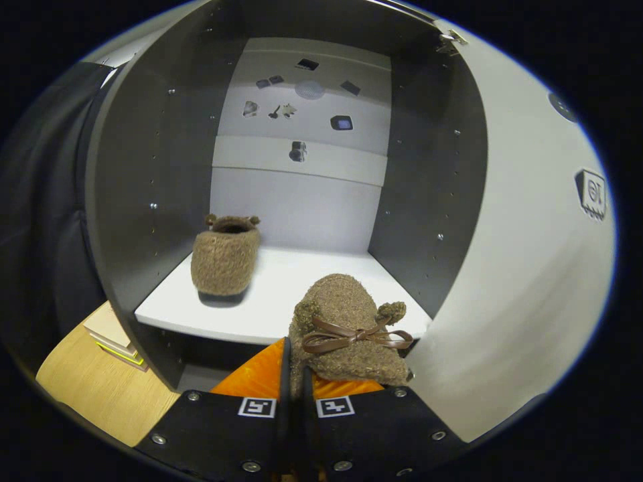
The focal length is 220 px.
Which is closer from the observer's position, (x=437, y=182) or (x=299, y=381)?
(x=299, y=381)

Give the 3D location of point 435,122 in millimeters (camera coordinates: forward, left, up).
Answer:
(240, -171, 196)

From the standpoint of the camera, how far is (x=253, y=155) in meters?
0.362

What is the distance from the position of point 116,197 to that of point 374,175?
410 mm

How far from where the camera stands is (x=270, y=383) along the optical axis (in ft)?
0.259

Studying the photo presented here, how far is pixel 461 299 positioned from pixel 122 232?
12.90 inches

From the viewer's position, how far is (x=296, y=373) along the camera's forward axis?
93 mm

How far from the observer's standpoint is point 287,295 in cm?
25.3

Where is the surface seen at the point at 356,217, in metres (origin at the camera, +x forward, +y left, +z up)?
(0.435, -0.071, 0.053)

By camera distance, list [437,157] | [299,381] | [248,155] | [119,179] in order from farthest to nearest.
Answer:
1. [248,155]
2. [437,157]
3. [119,179]
4. [299,381]

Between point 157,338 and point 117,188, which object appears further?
point 157,338

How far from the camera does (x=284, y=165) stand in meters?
0.378

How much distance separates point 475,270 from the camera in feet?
0.557

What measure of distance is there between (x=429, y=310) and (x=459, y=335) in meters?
0.080

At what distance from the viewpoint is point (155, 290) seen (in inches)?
7.88

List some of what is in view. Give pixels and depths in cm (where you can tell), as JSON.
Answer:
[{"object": "brown slipper", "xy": [346, 328]}, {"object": "cabinet shelf", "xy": [289, 302], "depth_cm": 23.9}]

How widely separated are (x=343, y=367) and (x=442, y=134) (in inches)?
12.44

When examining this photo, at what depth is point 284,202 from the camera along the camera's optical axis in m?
0.403
